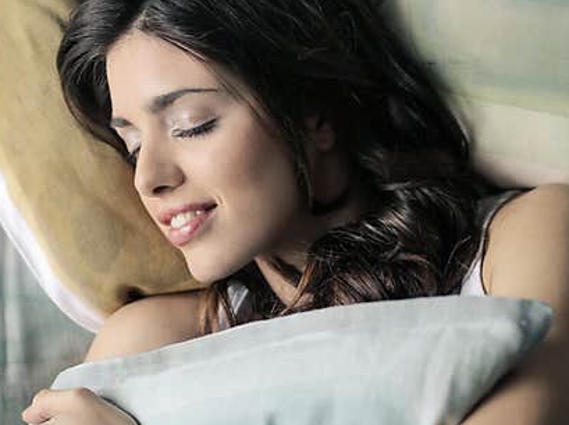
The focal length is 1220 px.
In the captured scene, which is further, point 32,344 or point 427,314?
point 32,344

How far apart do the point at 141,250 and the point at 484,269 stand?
1.05ft

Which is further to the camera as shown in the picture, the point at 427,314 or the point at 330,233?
the point at 330,233

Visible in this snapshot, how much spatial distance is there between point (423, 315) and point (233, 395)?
0.49 feet

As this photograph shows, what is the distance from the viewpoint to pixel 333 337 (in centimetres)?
87

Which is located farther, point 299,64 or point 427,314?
point 299,64

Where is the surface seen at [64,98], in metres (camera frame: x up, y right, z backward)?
(0.11, -0.21, -1.16)

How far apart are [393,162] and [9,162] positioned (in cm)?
36

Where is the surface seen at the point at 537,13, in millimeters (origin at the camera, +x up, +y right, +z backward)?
(181, 230, -1103)

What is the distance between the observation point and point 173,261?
115cm

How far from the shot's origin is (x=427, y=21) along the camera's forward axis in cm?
114

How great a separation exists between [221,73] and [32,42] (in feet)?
0.71

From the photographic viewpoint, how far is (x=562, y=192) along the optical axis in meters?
1.06

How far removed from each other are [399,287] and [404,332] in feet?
0.78

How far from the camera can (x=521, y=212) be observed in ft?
3.43

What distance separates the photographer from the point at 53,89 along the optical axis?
1169mm

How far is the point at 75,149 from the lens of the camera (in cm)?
115

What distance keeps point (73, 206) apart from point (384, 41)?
33cm

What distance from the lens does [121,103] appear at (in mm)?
1092

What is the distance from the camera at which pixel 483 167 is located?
114cm

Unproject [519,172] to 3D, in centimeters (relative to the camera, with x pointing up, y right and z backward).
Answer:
(4, 22, -112)
